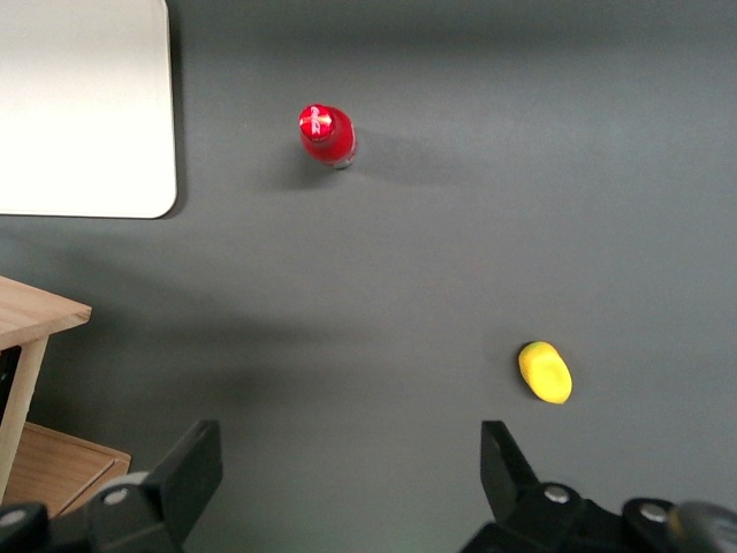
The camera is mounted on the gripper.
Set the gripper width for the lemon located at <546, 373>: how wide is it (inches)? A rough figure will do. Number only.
2

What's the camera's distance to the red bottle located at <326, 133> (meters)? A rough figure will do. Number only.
0.36

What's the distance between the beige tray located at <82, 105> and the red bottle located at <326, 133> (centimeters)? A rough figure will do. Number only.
37

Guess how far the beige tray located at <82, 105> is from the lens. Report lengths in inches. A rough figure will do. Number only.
21

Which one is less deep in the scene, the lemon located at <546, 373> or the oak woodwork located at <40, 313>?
oak woodwork

